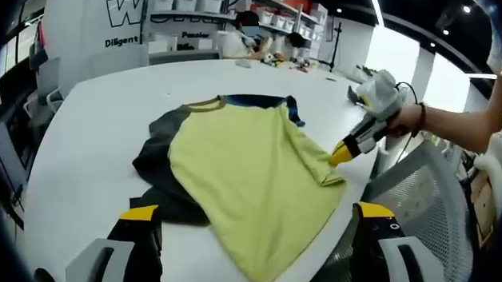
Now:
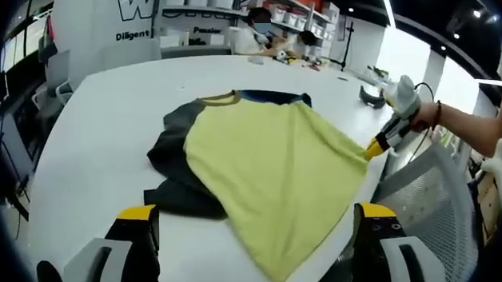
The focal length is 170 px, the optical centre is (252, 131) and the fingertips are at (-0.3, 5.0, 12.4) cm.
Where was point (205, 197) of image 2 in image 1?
[189, 205]
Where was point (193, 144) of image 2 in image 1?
[178, 151]
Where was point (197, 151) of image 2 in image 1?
[182, 158]
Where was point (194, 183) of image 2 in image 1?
[178, 191]
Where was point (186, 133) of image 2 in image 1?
[171, 140]
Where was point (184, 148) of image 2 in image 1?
[168, 155]
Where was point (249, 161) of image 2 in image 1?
[232, 167]
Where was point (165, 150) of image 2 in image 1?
[149, 159]
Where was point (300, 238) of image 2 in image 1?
[285, 243]
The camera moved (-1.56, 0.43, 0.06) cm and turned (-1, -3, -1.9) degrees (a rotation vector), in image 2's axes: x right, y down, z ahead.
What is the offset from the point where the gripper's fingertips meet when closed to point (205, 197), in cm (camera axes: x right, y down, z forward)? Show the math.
Same point in image 1: (189, 205)
Lens distortion: too large to triangulate
Depth ≈ 20.1 cm
Right of the camera ≈ -6.0 cm
Down from the camera ≈ 8.5 cm
Offset = (right, down, depth) - fingertips = (-6.0, 8.5, 20.1) - (-0.3, 5.0, 12.4) = (-5.7, 3.5, 7.7) cm
Is that point where the fingertips would close? no
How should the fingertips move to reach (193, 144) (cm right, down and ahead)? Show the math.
Same point in image 1: (178, 151)
Lens distortion: small
Without the rotation = (178, 151) rotated by (1, 3, 1.9) degrees = (188, 145)
Shift in x = 188 - 193 = -5 px, too small to triangulate
Depth ≈ 27.7 cm
Right of the camera ≈ -10.0 cm
Down from the camera ≈ 2.2 cm
Offset = (right, down, depth) - fingertips = (-10.0, 2.2, 27.7) - (-0.3, 5.0, 12.4) = (-9.7, -2.8, 15.3) cm
Is that point where the fingertips would close? no
